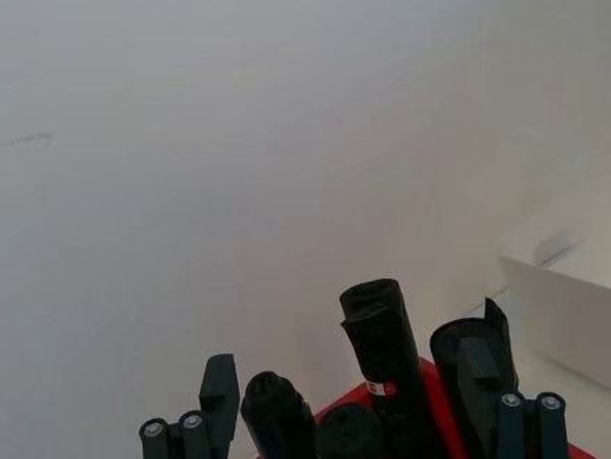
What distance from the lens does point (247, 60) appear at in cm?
48.8

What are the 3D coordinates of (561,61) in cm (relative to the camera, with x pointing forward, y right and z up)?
(64.7, 31.7, 20.7)

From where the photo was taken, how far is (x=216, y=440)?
0.16 m

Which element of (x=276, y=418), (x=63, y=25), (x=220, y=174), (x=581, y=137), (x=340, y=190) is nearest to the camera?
(x=276, y=418)

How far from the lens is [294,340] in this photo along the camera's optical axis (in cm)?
55.2

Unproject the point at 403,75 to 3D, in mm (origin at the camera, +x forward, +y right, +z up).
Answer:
(558, 103, 161)

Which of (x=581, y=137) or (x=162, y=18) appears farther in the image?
(x=581, y=137)

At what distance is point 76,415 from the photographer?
0.47 meters

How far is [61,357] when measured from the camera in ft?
1.51

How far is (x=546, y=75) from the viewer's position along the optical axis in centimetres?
64.1

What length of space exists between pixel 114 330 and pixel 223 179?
0.16 m

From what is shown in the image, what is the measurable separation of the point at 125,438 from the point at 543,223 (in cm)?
45.3

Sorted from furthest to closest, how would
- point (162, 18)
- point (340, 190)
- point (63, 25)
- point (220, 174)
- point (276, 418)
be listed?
1. point (340, 190)
2. point (220, 174)
3. point (162, 18)
4. point (63, 25)
5. point (276, 418)

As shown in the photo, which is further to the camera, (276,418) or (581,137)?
(581,137)

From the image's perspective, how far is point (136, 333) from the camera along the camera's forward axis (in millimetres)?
484

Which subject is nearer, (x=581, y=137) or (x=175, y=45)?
(x=175, y=45)

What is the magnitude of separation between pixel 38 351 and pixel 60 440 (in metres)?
0.08

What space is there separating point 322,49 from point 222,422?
42.4cm

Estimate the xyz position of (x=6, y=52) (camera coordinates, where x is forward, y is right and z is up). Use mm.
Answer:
(410, -227, 135)

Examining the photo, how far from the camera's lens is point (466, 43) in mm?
585

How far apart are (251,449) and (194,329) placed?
140mm

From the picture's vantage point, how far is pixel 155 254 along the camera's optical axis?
481 mm

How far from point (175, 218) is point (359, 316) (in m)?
0.19
